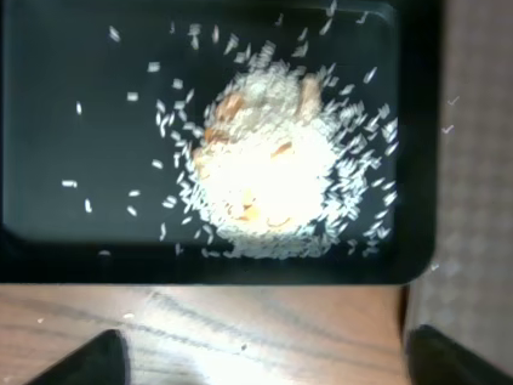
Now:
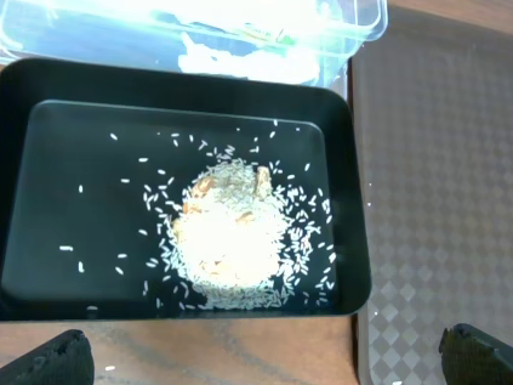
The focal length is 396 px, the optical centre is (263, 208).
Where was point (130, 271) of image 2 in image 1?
[144, 212]
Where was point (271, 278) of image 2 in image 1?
[310, 224]
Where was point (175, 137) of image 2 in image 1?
[194, 36]
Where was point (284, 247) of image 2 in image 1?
[329, 185]
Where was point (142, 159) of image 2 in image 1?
[152, 67]
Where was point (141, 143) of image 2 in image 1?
[150, 45]
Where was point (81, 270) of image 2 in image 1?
[89, 209]
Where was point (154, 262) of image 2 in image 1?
[172, 202]
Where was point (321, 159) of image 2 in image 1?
[392, 63]
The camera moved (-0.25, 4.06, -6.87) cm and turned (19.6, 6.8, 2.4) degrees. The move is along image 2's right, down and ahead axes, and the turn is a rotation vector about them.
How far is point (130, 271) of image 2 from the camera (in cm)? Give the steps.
In image 1: (144, 212)
Lens distortion: small
Corrected for the turn = (144, 212) rotated by (-19.6, -6.8, -2.4) degrees = (83, 364)
Disparity in y = 364 - 271 = 93 px
Pixels from centre = 364 - 208 = 156 px
Depth = (focal length * move down - pixels from centre * move ahead) / disparity = (396 * 4.06 - 156 * (-6.87)) / 93 = (1607.76 - (-1071.72)) / 93 = 2679.48 / 93 = 28.8 cm
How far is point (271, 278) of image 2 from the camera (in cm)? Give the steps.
In image 1: (310, 224)
Lens distortion: small
Corrected for the turn = (310, 224) rotated by (-19.6, -6.8, -2.4) degrees = (268, 366)
Disparity in y = 366 - 278 = 88 px
Pixels from centre = 366 - 208 = 158 px
Depth = (focal length * move down - pixels from centre * move ahead) / disparity = (396 * 4.06 - 158 * (-6.87)) / 88 = (1607.76 - (-1085.46)) / 88 = 2693.22 / 88 = 30.6 cm
